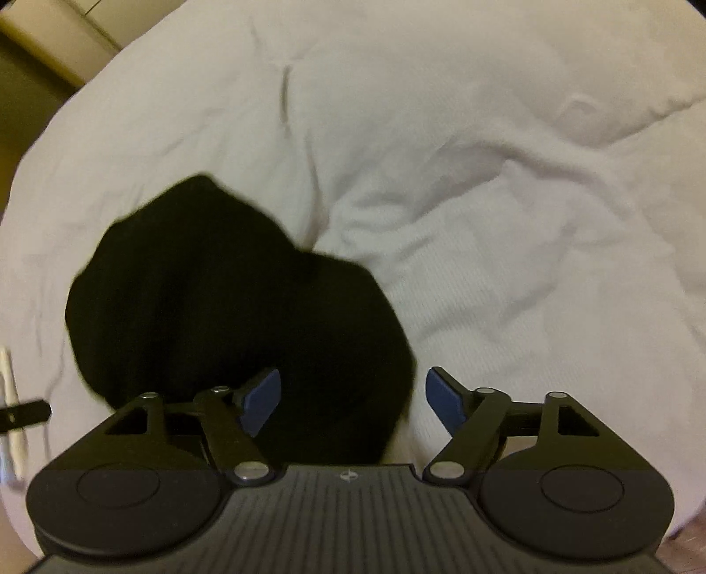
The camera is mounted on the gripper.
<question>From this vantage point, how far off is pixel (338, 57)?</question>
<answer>28.8 centimeters</answer>
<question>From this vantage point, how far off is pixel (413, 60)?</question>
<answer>24.2 centimeters</answer>
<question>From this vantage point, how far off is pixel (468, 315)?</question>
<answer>21.9 centimeters</answer>
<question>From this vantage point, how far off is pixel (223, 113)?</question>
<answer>33.4 centimeters</answer>
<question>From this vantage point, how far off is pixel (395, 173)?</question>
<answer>26.0 centimeters</answer>
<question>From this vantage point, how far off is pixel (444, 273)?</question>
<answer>23.1 centimeters</answer>
